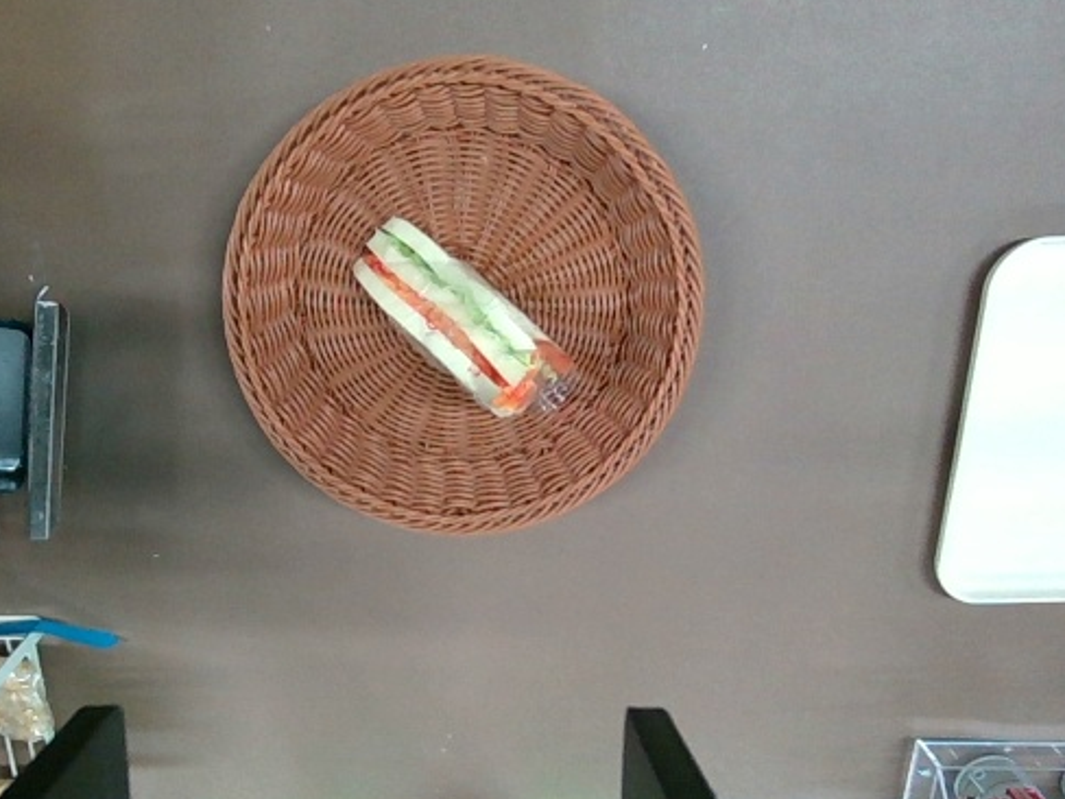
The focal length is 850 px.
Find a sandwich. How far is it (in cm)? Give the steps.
Pixel: (463, 317)
Endpoints: (430, 357), (494, 289)
Apparent size = √((494 - 430)² + (357 - 289)²) = 93 px
Actual size ≈ 5.3 cm
Depth = focal length × actual size / apparent size = 850 × 5.3 / 93 = 48.4 cm
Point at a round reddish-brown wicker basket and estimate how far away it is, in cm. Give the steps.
Pixel: (614, 418)
Endpoints: (223, 295), (703, 295)
Apparent size = 703 - 223 = 480 px
Actual size ≈ 29.2 cm
Depth = focal length × actual size / apparent size = 850 × 29.2 / 480 = 51.7 cm
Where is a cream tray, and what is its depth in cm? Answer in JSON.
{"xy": [1052, 428], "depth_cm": 58.4}
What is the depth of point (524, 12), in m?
0.51
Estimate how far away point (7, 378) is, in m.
0.53
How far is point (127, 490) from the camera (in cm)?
62.7
